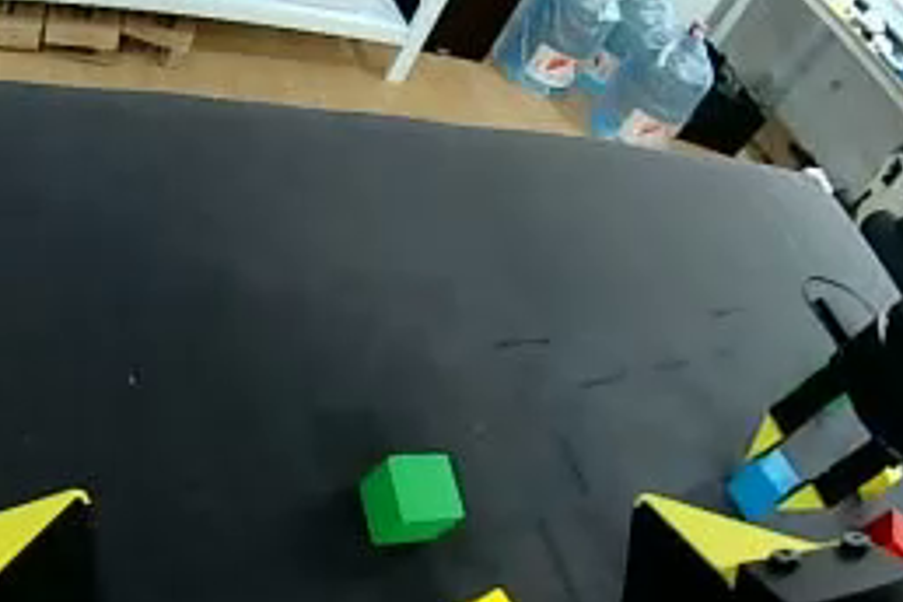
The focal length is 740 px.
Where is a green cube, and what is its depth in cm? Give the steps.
Location: (414, 502)
Opposite edges: (366, 507), (456, 489)
Size in the image = √((456 - 366)² + (507 - 489)²) = 92 px
Real size ≈ 3.8 cm
Distance = focal length × real size / size in the image = 740 × 3.8 / 92 = 30.6 cm
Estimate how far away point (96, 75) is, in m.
1.49
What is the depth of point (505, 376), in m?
0.39
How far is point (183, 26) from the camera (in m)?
1.63
